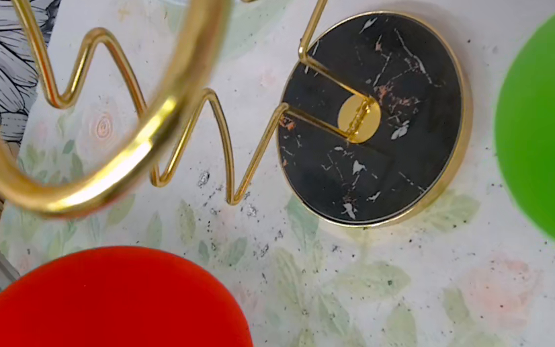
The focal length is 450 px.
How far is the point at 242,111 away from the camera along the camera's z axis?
1.442 feet

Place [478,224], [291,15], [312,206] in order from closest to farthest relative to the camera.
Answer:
[478,224] < [312,206] < [291,15]

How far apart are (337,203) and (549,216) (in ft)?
0.666

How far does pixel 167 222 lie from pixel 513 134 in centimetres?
38.5

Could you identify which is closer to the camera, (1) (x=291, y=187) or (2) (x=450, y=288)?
(2) (x=450, y=288)

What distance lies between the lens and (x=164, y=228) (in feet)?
1.584

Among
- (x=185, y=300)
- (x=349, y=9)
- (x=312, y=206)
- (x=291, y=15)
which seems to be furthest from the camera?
(x=291, y=15)

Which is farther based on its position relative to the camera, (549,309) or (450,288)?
(450,288)

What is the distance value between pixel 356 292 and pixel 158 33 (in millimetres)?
355

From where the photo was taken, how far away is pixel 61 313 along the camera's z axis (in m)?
0.147

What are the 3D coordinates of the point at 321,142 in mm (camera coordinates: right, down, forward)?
(36, -21, 362)

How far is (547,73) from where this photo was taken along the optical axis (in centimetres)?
16.3

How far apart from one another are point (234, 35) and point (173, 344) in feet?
1.171

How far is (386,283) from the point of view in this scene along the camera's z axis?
0.338 metres

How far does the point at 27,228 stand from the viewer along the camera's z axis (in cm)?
64.0

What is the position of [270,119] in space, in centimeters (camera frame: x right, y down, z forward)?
(-0.6, -4.4, 41.8)

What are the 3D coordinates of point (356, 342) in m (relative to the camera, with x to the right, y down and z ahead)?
(0.062, 0.125, 0.345)

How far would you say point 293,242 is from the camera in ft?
1.277

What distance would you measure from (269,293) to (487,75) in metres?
0.239

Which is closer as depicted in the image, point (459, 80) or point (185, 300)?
point (185, 300)

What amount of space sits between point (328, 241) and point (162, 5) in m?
0.327

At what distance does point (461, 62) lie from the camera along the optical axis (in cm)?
32.7

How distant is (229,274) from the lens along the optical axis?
424mm
